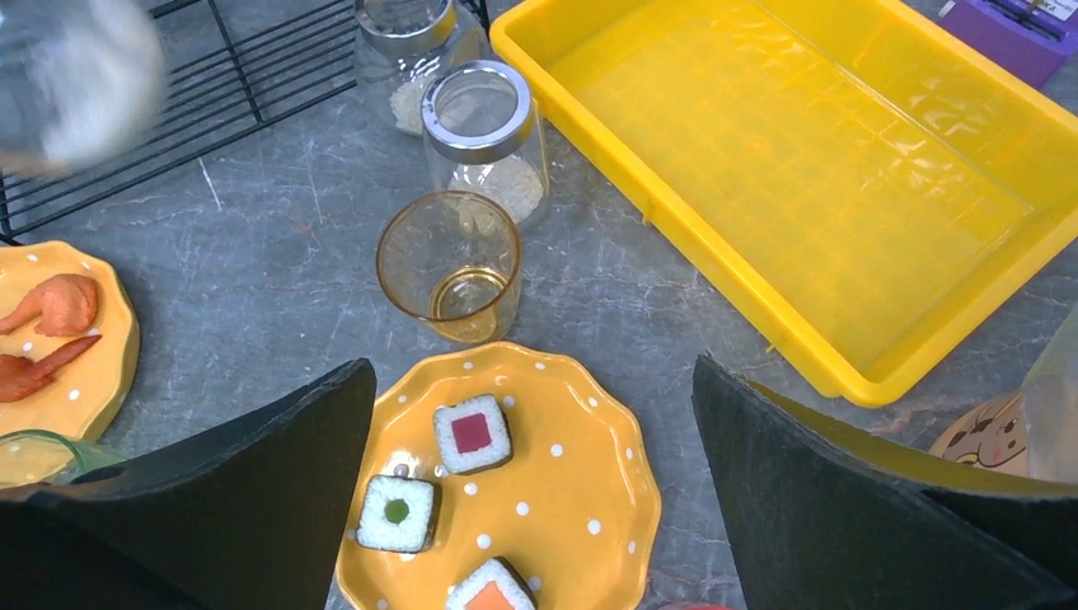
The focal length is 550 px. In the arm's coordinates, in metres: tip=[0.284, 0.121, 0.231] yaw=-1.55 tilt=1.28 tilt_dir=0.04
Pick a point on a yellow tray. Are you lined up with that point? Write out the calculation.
Yellow tray: pixel (837, 155)
Where the gripper would land if lowered straight down: (556, 464)
Offset right in the picture ≈ 0.220 m
Offset up in the picture ≈ 0.227 m
Picture right, in the arm's axes = (cos(yaw), sin(yaw)) = (cos(-1.55), sin(-1.55)) = (0.021, -1.000)
Picture up, in the arm's axes = (-sin(yaw), cos(yaw)) = (1.000, 0.021)
Move = offset right × picture right + offset up × picture up = 0.220 × (0.021, -1.000) + 0.227 × (1.000, 0.021) = (0.232, -0.215) m
New position = tip + move = (0.284, 0.121) + (0.232, -0.215) = (0.516, -0.094) m
Distance to move = √(0.232² + (-0.215)²) = 0.316 m
Lined up (within 0.02 m)? 0.316 ≥ 0.02, so no
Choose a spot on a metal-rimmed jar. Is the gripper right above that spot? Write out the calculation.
Metal-rimmed jar: pixel (484, 140)
Where the gripper would land if lowered straight down: (556, 464)
Offset right in the picture ≈ -0.036 m
Offset up in the picture ≈ 0.172 m
Picture right, in the arm's axes = (cos(yaw), sin(yaw)) = (cos(-1.55), sin(-1.55)) = (0.021, -1.000)
Picture up, in the arm's axes = (-sin(yaw), cos(yaw)) = (1.000, 0.021)
Move = offset right × picture right + offset up × picture up = -0.036 × (0.021, -1.000) + 0.172 × (1.000, 0.021) = (0.171, 0.040) m
New position = tip + move = (0.284, 0.121) + (0.171, 0.040) = (0.455, 0.161) m
Distance to move = √(0.171² + 0.040²) = 0.176 m
Lined up (within 0.02 m)? 0.176 ≥ 0.02, so no
